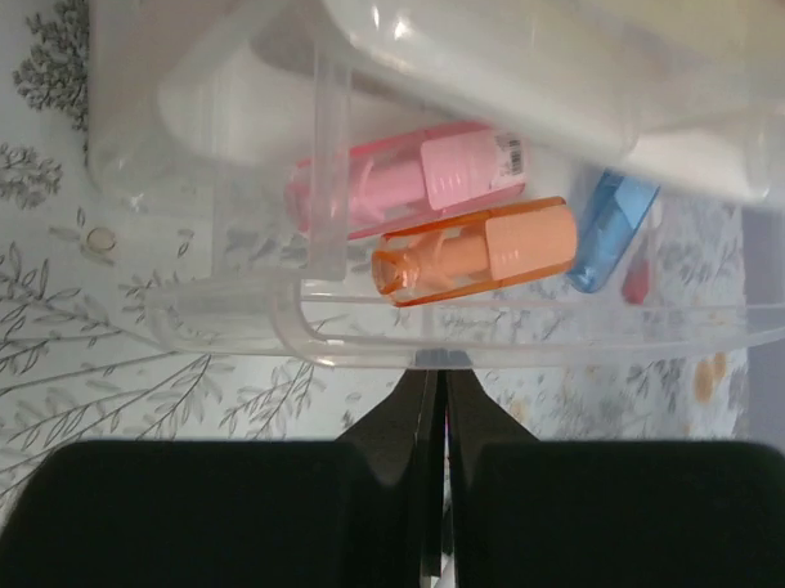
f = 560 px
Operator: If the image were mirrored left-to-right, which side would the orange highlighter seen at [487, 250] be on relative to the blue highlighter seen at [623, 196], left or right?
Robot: right
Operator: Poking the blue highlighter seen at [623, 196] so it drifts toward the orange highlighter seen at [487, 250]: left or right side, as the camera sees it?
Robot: right
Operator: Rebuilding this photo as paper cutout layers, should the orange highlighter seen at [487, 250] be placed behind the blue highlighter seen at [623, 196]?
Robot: no
